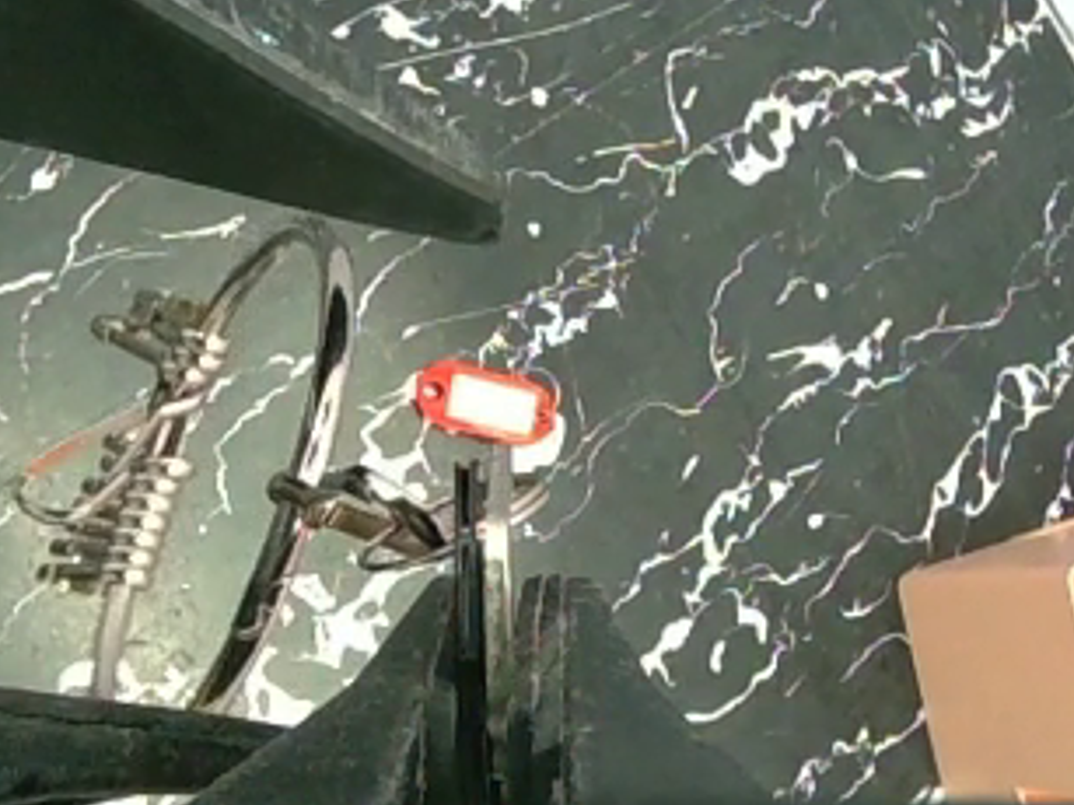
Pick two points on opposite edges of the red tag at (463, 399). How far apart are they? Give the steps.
True size ≈ 4.9 cm
Edges: (414, 387), (553, 421)
Apparent size = √((553 − 414)² + (421 − 387)²) = 143 px
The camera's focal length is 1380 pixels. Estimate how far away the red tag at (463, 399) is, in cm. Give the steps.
Distance from the camera = focal length × true size / apparent size = 1380 × 4.9 / 143 = 47.3 cm
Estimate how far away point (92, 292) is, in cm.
40.7
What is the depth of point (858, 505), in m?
0.54
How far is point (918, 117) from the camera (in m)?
0.57
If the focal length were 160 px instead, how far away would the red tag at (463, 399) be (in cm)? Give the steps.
Distance from the camera = focal length × true size / apparent size = 160 × 4.9 / 143 = 5.5 cm
